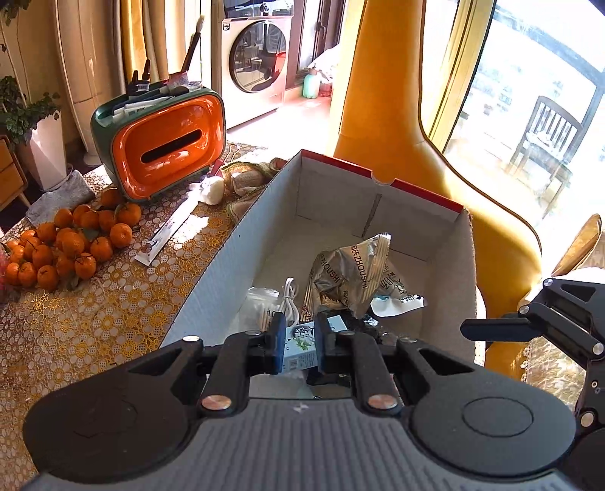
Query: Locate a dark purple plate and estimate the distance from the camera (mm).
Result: I can't see the dark purple plate here.
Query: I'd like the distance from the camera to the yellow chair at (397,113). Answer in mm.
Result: Approximately 501 mm
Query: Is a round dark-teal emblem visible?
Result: No
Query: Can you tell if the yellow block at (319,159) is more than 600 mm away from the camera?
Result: I don't see the yellow block anywhere in the frame.
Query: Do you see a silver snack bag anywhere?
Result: Yes
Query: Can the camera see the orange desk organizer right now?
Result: Yes
